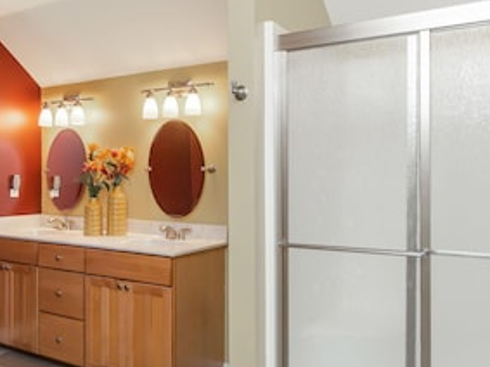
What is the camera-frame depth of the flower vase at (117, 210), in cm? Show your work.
Edges: (120, 185), (120, 236)
Physical size parallel to the image plane ≈ 37.4 cm
Apparent size = 236 − 185 = 51 px
Focal length ≈ 520 px
Distance from the camera = focal length × physical size / apparent size = 520 × 37.4 / 51 = 381.3 cm
